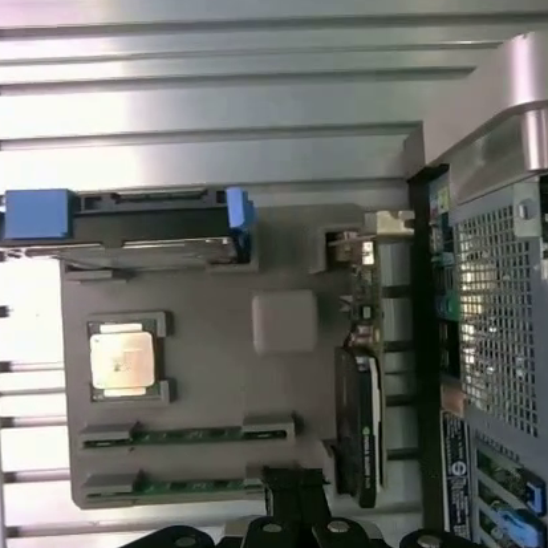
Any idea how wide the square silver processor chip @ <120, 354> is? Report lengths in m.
About 0.043 m

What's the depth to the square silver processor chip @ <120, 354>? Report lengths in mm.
About 352 mm

